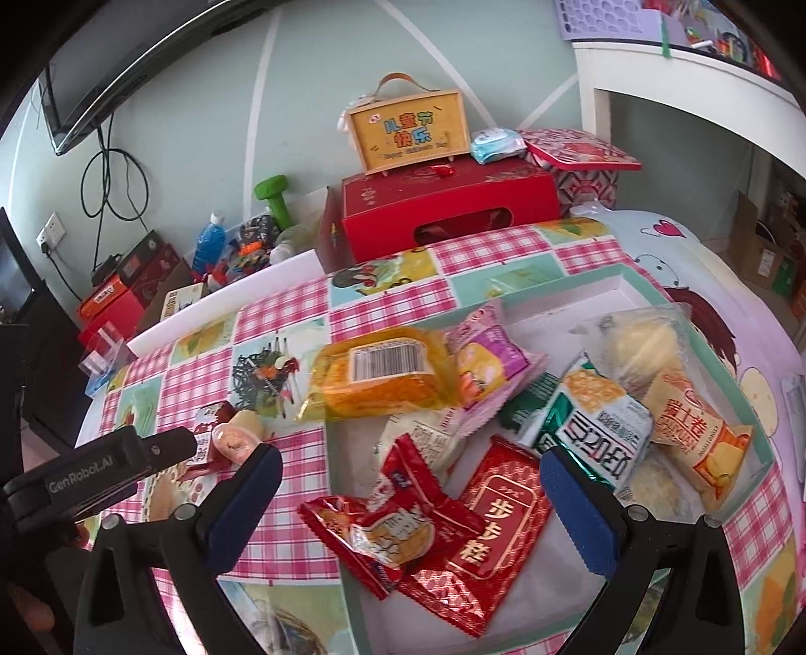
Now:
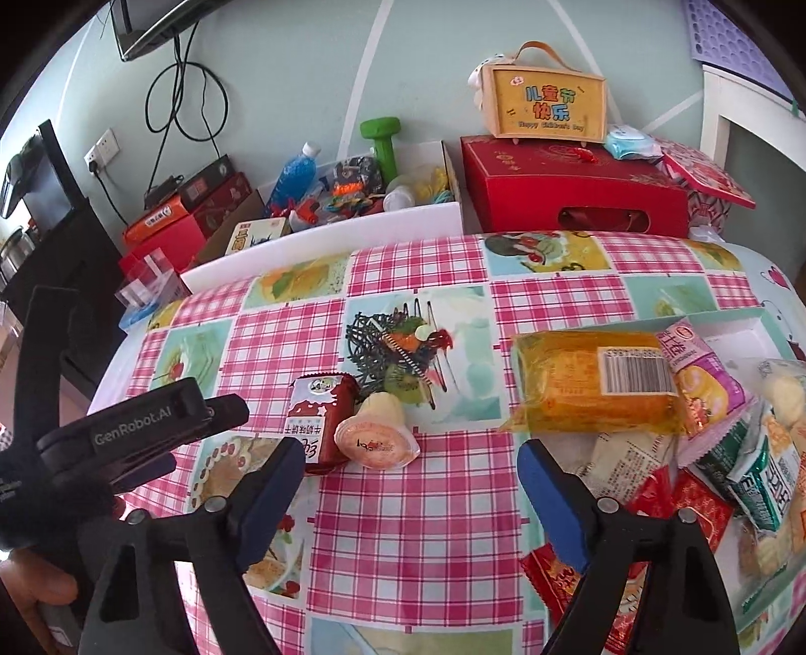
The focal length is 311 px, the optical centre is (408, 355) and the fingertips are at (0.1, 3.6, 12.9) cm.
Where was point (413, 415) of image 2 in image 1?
[272, 424]
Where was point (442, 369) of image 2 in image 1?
[291, 388]
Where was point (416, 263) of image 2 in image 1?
[280, 308]
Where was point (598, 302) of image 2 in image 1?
[421, 307]
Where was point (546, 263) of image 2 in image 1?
[377, 285]
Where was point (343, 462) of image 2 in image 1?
[229, 464]
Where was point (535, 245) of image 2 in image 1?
[371, 271]
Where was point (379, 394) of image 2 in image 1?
[241, 411]
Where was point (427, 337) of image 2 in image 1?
[282, 366]
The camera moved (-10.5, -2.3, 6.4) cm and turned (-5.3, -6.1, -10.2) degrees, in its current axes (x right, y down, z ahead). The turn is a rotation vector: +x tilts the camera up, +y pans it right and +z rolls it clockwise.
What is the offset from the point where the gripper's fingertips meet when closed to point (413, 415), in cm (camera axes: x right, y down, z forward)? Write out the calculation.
Same point in image 1: (272, 424)
Lens distortion: too large to triangulate
Depth ≈ 20.5 cm
Right of the camera = (x - centre x) · depth / focal length = (413 - 408) · 20.5 / 311 = 0.3 cm
Down from the camera = (y - centre y) · depth / focal length = (415 - 355) · 20.5 / 311 = 4.0 cm
From the fingertips = (right, down, depth) - fingertips = (0.3, 4.0, 20.5) - (0.1, 3.6, 12.9) = (0.2, 0.4, 7.6) cm
Would the fingertips close on that exact spot? no
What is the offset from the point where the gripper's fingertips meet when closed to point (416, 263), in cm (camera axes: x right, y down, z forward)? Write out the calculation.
Same point in image 1: (280, 308)
Lens distortion: too large to triangulate
Depth ≈ 27.5 cm
Right of the camera ≈ 0.8 cm
Down from the camera ≈ -8.4 cm
From the fingertips = (right, down, depth) - fingertips = (0.8, -8.4, 27.5) - (0.1, 3.6, 12.9) = (0.7, -12.0, 14.6) cm
Would the fingertips close on that exact spot? no
